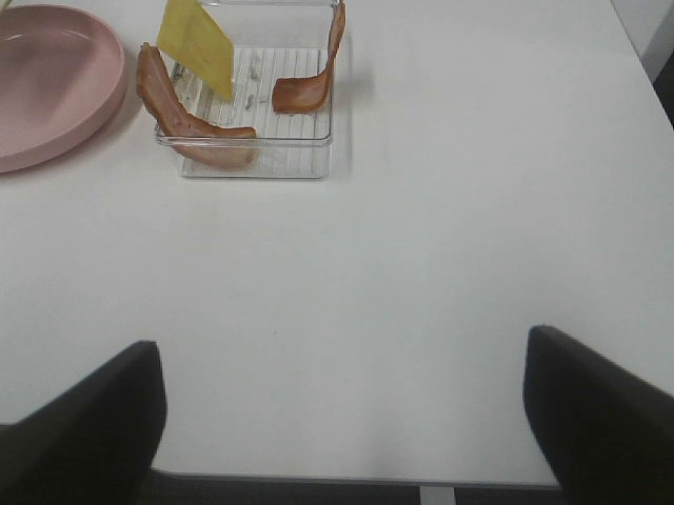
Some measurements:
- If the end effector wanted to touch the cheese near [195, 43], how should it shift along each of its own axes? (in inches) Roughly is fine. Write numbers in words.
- Left four inches, then up two inches, then forward fifteen inches
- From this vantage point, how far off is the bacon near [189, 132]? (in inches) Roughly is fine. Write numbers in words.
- Sixteen inches
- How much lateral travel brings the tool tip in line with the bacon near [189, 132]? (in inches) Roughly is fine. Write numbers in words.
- Left four inches
